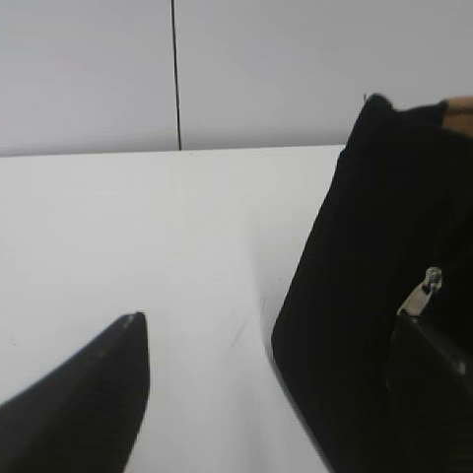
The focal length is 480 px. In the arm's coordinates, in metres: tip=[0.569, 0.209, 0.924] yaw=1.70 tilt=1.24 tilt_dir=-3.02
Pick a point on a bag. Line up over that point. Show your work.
Bag: at (358, 296)
Spot straight below the gripper: below the image
Gap right in the image ≈ 0.043 m
Gap up in the image ≈ 0.071 m
Image right, in the arm's axes = (cos(yaw), sin(yaw)) = (cos(1.70), sin(1.70)) = (-0.129, 0.992)
Image up, in the arm's axes = (-sin(yaw), cos(yaw)) = (-0.992, -0.129)
Move = gap right × image right + gap up × image up = 0.043 × (-0.129, 0.992) + 0.071 × (-0.992, -0.129) = (-0.076, 0.033) m
Target = tip + move = (0.569, 0.209) + (-0.076, 0.033) = (0.493, 0.242) m
Distance to move = √((-0.076)² + 0.033²) = 0.083 m
Lined up already (within 0.02 m)? 0.083 ≥ 0.02, so no
